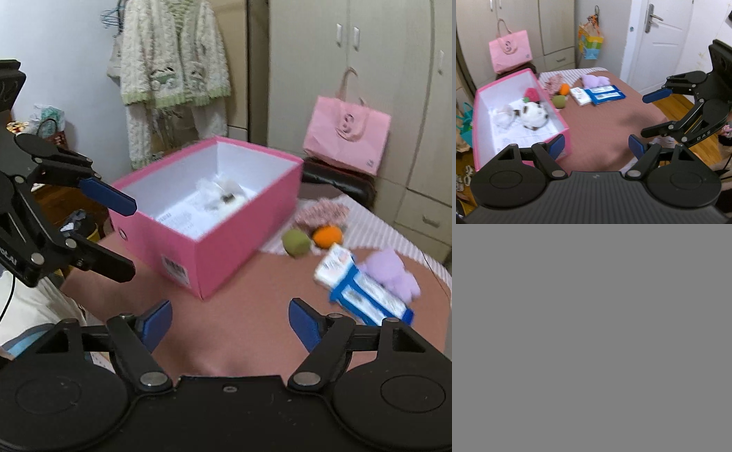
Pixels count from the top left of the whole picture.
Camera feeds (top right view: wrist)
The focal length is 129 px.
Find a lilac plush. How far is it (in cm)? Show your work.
Position in the image: (595, 80)
Edge pixels: (582, 82), (608, 77)
Size in pixels = sqrt((608 - 582)^2 + (82 - 77)^2) = 26 px
Real size ≈ 10.4 cm
Depth = focal length * real size / size in pixels = 129 * 10.4 / 26 = 51.6 cm
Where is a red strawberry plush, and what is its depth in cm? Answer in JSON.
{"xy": [532, 95], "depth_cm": 37.6}
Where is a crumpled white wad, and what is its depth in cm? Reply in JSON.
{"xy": [502, 117], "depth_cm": 30.7}
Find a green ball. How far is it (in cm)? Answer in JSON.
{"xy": [559, 101], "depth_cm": 38.5}
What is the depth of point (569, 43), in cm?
116.1
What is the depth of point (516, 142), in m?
0.297
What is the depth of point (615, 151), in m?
0.310
